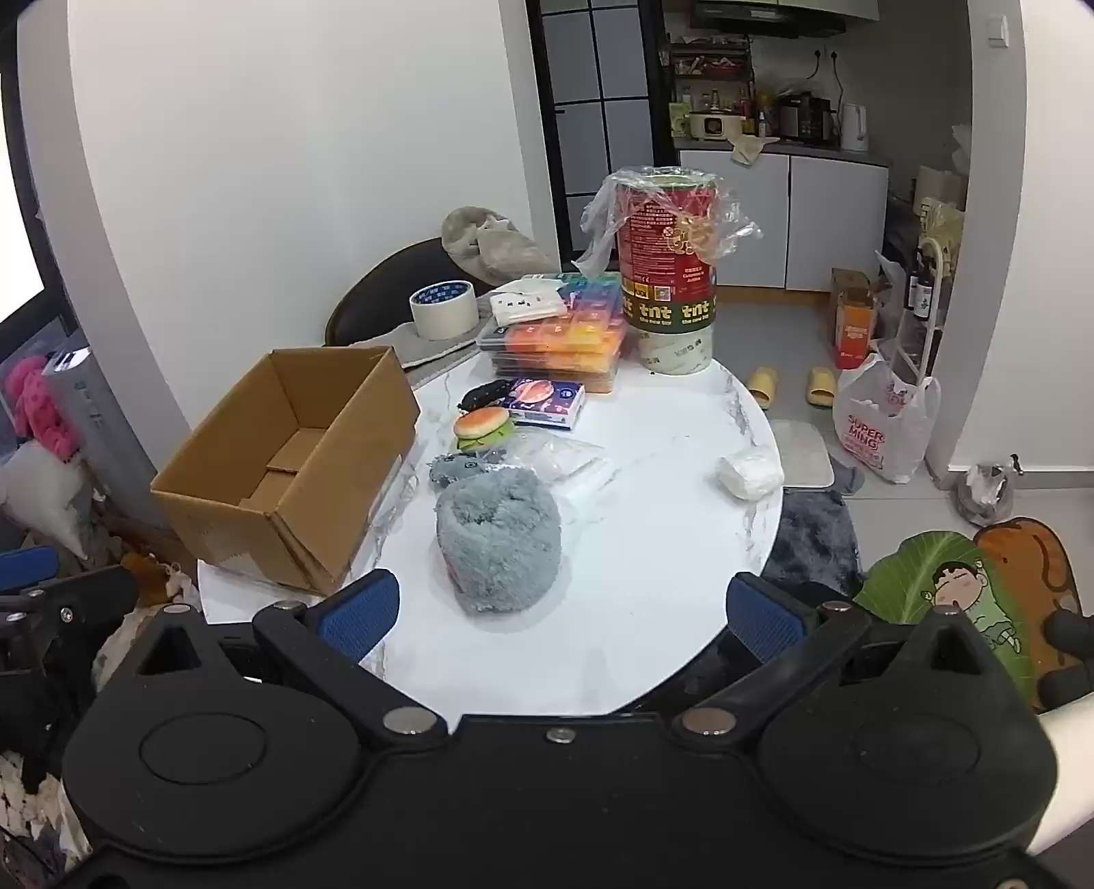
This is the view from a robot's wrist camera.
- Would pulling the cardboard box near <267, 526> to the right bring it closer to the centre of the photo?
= yes
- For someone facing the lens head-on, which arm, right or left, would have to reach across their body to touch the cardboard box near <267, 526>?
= left
